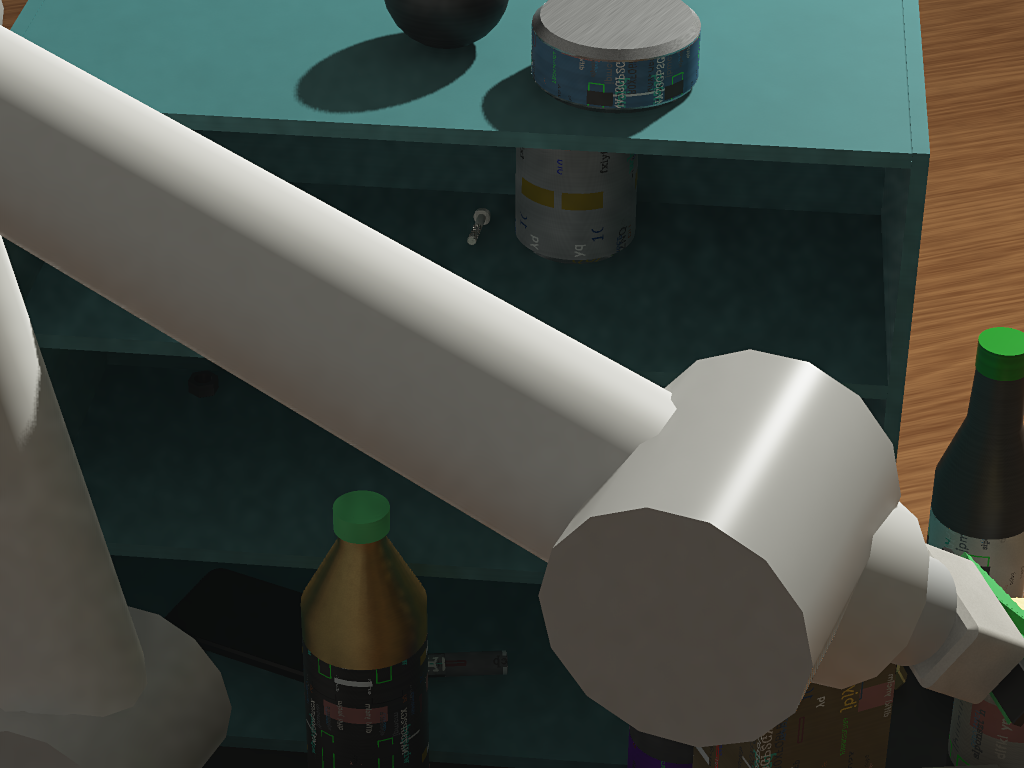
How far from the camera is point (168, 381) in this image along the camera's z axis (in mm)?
1562

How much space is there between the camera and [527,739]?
1.492 m

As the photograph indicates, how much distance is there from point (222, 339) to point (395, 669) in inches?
15.32

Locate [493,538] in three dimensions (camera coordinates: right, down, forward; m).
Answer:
(-0.010, 0.086, 1.431)

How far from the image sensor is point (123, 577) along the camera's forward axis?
1.618 m

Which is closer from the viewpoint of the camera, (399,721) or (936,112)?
(399,721)

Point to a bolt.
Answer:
(480, 220)

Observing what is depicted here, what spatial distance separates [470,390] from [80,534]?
14.63 inches

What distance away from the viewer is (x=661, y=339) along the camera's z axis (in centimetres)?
135.4

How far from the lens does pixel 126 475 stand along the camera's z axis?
1478 millimetres

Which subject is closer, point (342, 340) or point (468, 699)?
point (342, 340)

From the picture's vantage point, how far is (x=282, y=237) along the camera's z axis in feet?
3.340

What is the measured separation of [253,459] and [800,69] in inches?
15.79

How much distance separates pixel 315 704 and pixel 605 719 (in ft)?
0.649

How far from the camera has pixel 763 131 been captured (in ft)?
4.142

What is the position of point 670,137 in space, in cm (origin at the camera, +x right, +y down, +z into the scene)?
(7.7, -12.0, 125.6)

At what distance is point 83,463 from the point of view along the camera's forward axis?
58.59 inches

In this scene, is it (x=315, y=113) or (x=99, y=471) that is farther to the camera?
(x=99, y=471)
